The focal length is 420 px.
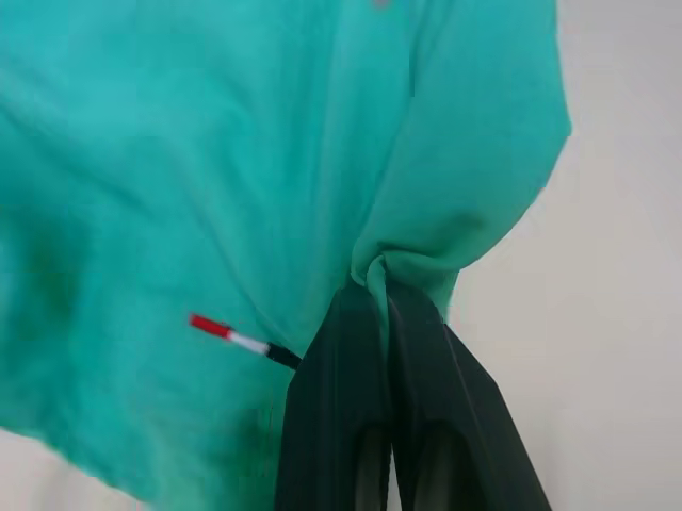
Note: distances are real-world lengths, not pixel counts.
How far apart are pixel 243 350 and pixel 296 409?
0.05 meters

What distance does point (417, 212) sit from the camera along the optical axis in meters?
0.09

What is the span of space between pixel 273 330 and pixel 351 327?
41mm

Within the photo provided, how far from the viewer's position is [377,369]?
0.06 m

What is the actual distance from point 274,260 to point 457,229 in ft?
0.15

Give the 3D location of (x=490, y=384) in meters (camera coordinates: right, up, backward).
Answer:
(0.023, -0.020, -0.066)

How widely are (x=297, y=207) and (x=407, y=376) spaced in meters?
0.05

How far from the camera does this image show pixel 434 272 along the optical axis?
8.7 centimetres

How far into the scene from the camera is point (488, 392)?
6.4 cm

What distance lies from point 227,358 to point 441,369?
2.55 inches

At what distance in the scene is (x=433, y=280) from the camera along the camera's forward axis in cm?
8.8

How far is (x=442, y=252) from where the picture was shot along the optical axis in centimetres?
8.9

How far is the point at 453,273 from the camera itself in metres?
0.09

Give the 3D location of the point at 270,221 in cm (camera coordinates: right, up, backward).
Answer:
(-1.8, 0.9, -10.6)

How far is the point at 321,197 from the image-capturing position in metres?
0.10

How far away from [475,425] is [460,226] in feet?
0.14

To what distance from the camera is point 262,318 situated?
107 millimetres

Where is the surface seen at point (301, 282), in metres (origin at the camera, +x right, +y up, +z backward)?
(-0.010, -0.006, -0.102)
